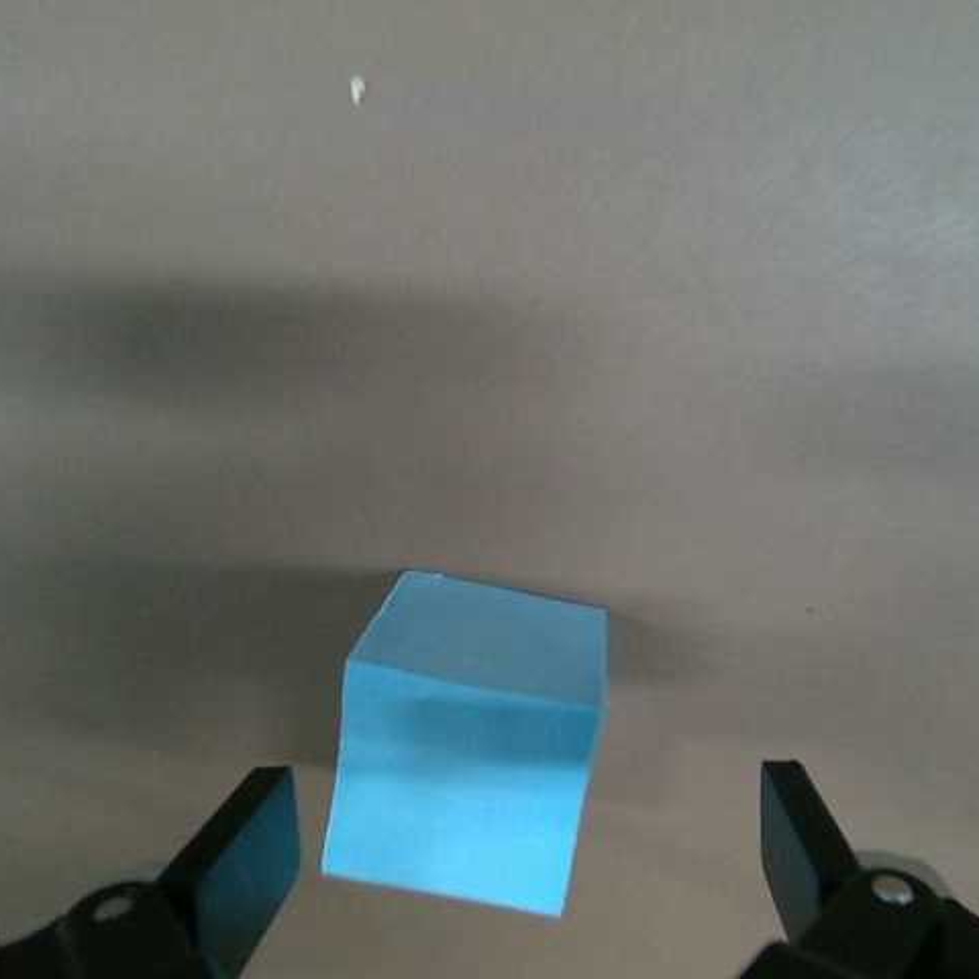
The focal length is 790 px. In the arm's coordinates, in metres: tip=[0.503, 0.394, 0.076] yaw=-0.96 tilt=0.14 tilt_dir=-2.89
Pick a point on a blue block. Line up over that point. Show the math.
Blue block: at (476, 682)
Where the gripper would land: (537, 739)
Offset right in the image ≈ -0.014 m
Offset up in the image ≈ 0.013 m
Image right, in the arm's axes = (cos(yaw), sin(yaw)) = (cos(-0.96), sin(-0.96)) = (0.574, -0.819)
Image up, in the arm's axes = (-sin(yaw), cos(yaw)) = (0.819, 0.574)
Move = offset right × image right + offset up × image up = -0.014 × (0.574, -0.819) + 0.013 × (0.819, 0.574) = (0.003, 0.019) m
Target = tip + move = (0.503, 0.394) + (0.003, 0.019) = (0.506, 0.413) m
Distance to move = √(0.003² + 0.019²) = 0.019 m
Lined up already (within 0.02 m)? 0.019 < 0.02, so yes
